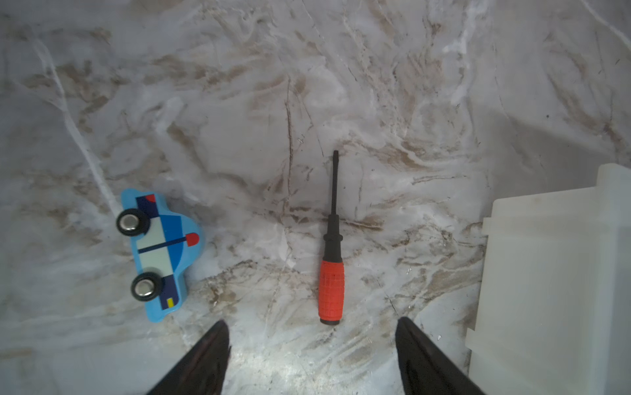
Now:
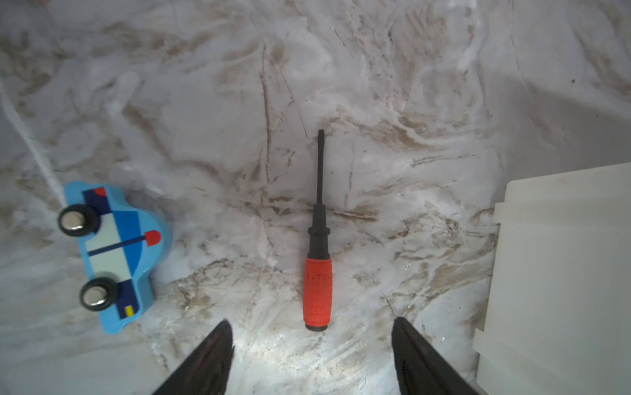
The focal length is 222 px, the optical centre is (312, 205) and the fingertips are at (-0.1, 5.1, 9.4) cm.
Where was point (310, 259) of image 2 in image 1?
[325, 261]
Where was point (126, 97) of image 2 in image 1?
[171, 118]
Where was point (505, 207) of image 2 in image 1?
[492, 222]
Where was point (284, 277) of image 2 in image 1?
[301, 277]
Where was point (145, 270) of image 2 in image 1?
[184, 267]
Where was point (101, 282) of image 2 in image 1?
[149, 276]
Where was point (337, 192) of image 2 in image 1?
[348, 204]
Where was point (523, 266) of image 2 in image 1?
[507, 272]
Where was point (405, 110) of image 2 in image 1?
[407, 136]
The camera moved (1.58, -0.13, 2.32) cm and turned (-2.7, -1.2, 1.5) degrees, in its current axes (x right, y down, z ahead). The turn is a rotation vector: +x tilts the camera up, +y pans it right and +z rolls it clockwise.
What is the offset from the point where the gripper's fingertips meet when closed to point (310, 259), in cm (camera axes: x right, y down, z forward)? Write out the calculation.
Same point in image 1: (325, 261)
Lens distortion: small
With the camera's turn undone = (325, 261) rotated by (2.7, 1.2, -1.5) degrees = (331, 250)
Disparity in x = 331 - 310 = 21 px
Pixels from centre = 331 - 312 = 19 px
Depth = (focal length * move right - pixels from centre * move ahead) / disparity = (222 * 1.58 - 19 * 2.32) / 21 = (350.76 - 44.08) / 21 = 306.68 / 21 = 14.6 cm
Right of the camera ~ -0.1 cm
Down from the camera ~ 3.3 cm
Offset = (right, down, depth) - fingertips = (-0.1, 3.3, 14.6) - (-0.1, 5.1, 9.4) = (0.0, -1.8, 5.2) cm
Is that point where the fingertips would close? no
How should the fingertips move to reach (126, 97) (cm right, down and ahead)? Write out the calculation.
Same point in image 1: (171, 118)
Lens distortion: small
With the camera's turn undone = (171, 118) rotated by (2.7, 1.2, -1.5) degrees = (172, 111)
Disparity in x = 172 - 126 = 46 px
Pixels from centre = 172 - 312 = -140 px
Depth = (focal length * move right - pixels from centre * move ahead) / disparity = (222 * 1.58 - (-140) * 2.32) / 46 = (350.76 - (-324.8)) / 46 = 675.56 / 46 = 14.7 cm
Right of the camera ~ -12.3 cm
Down from the camera ~ -6.7 cm
Offset = (right, down, depth) - fingertips = (-12.3, -6.7, 14.7) - (-0.1, 5.1, 9.4) = (-12.2, -11.8, 5.3) cm
Is that point where the fingertips would close? no
